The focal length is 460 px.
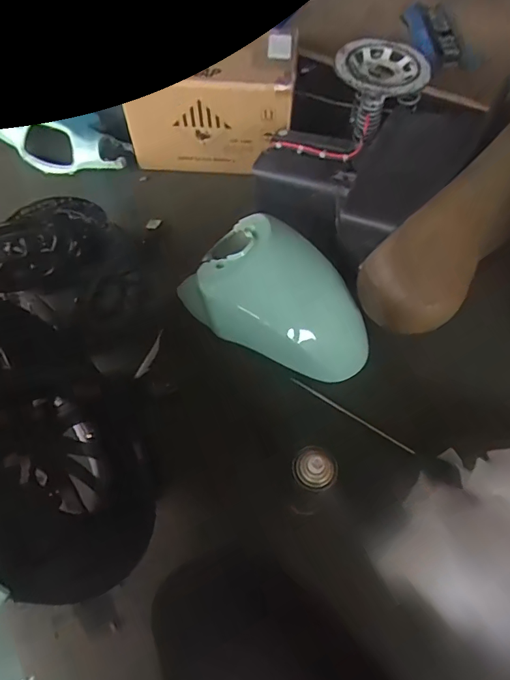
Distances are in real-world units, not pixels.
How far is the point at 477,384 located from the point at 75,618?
77.2cm

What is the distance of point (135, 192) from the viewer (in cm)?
114.0

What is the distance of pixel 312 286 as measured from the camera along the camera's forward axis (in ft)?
2.917

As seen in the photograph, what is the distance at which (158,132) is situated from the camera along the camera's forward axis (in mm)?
1051

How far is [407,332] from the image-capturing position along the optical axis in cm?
85.7

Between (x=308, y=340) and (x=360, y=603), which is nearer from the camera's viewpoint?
(x=360, y=603)

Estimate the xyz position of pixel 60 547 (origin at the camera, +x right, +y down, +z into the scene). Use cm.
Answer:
(-22.9, 24.3, 53.9)

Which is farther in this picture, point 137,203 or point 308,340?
point 137,203

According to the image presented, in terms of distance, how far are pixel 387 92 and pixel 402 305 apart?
424 mm

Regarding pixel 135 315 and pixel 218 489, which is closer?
pixel 218 489

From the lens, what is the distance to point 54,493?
1.876 ft

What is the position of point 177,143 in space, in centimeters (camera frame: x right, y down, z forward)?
(-17.8, -45.3, 105.5)

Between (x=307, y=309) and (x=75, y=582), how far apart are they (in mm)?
586

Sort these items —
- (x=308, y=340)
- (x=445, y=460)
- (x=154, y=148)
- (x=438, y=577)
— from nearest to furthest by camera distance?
(x=438, y=577)
(x=445, y=460)
(x=308, y=340)
(x=154, y=148)

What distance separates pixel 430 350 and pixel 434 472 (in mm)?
218

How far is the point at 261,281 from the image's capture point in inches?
33.70

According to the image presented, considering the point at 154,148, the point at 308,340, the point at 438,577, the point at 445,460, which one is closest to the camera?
the point at 438,577

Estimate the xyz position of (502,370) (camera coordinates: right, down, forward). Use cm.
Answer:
(41.4, 5.2, 76.6)

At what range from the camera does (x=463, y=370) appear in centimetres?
81.5

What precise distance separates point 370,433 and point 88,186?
891 millimetres

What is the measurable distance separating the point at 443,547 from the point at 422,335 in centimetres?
35.6

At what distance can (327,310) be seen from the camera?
90.1cm

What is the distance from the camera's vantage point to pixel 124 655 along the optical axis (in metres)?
0.690
